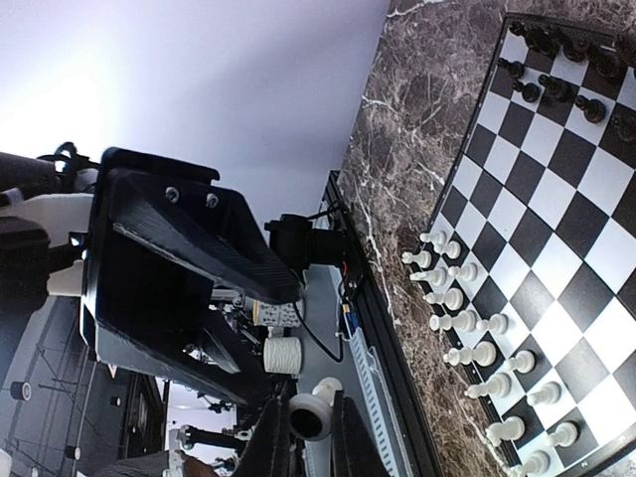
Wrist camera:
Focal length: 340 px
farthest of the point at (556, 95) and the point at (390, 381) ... point at (390, 381)
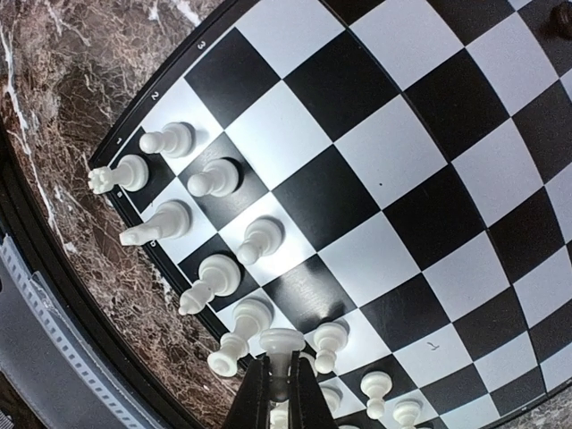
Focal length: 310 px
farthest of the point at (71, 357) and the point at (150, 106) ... point at (71, 357)
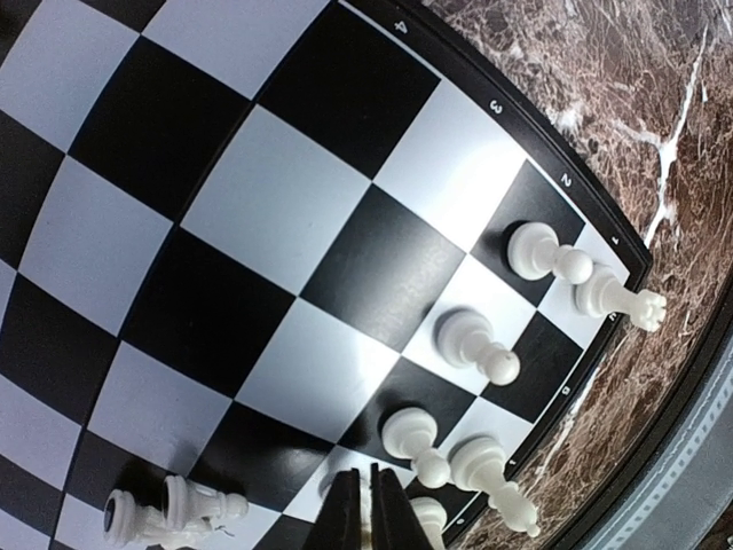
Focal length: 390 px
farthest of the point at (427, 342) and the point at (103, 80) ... point at (427, 342)
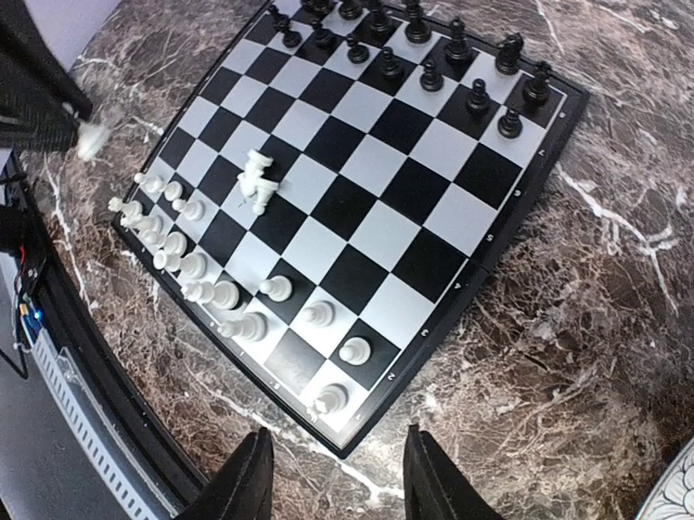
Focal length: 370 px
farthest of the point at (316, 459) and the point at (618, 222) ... point at (316, 459)
